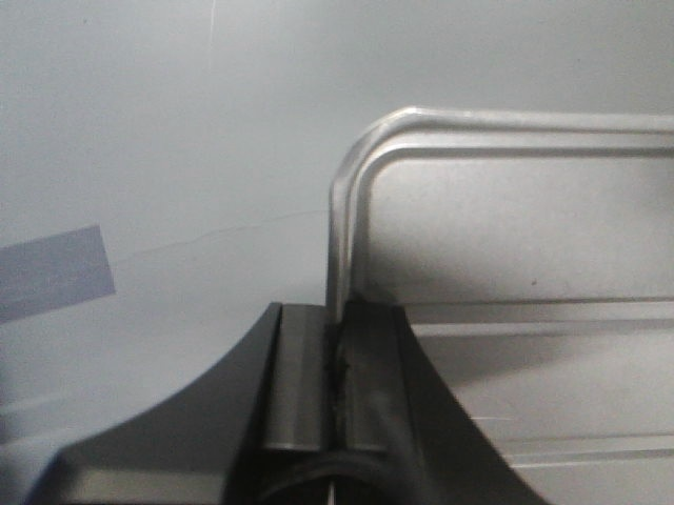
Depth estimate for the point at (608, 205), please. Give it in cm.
13 cm
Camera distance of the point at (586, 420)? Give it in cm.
15 cm
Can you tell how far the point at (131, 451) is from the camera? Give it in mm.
60 mm
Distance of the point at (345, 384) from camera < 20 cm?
yep
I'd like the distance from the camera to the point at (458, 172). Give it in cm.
13 cm
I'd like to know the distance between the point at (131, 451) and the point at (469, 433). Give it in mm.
45 mm
